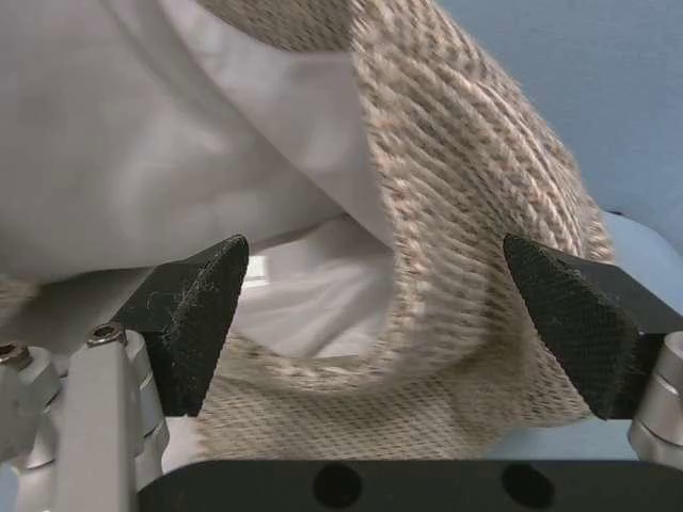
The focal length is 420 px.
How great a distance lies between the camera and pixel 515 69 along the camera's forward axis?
41.4 centimetres

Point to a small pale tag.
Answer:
(257, 272)

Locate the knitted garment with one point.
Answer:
(470, 192)
